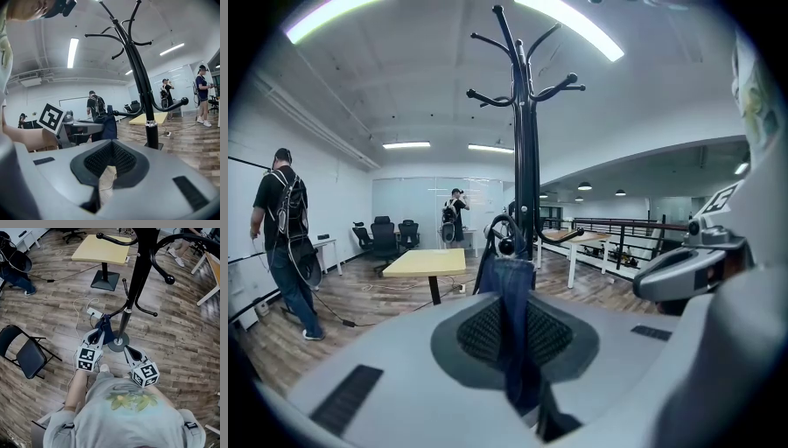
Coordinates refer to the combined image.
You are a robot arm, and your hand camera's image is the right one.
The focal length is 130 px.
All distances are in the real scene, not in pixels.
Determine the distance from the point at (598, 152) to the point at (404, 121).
4.80m

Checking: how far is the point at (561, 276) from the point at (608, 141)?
2.74m

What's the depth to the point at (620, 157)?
1.82m

